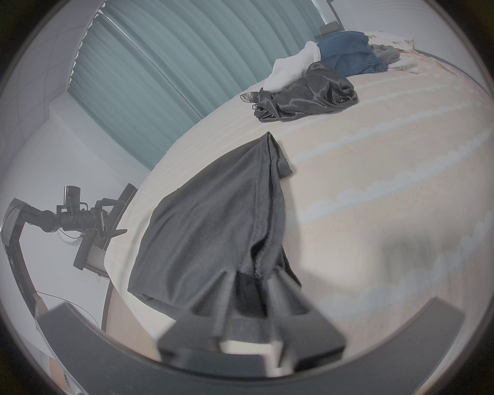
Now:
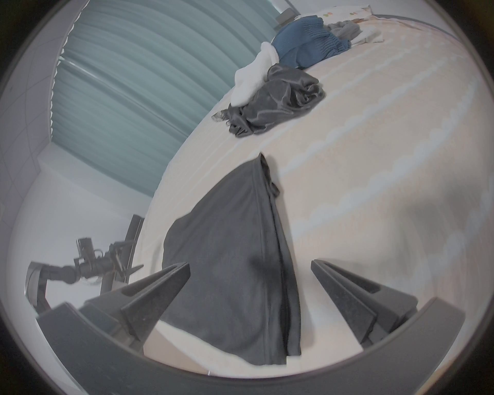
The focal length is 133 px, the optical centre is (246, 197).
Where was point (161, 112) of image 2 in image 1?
[183, 89]
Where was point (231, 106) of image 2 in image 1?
[263, 90]
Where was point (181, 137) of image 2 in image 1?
[196, 119]
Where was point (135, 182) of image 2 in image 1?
[139, 152]
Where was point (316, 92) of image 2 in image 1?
[351, 96]
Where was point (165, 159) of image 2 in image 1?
[174, 136]
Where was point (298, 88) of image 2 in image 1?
[336, 87]
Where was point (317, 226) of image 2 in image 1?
[343, 208]
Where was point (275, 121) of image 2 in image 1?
[306, 111]
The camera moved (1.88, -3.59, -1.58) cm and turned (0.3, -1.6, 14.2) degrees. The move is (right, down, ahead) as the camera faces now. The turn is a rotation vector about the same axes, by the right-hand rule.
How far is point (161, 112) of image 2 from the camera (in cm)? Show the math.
Same point in image 1: (183, 89)
Lens distortion: too large to triangulate
Depth ≈ 122.3 cm
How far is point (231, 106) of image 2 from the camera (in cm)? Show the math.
Same point in image 1: (263, 90)
Lens distortion: too large to triangulate
Depth ≈ 27.7 cm
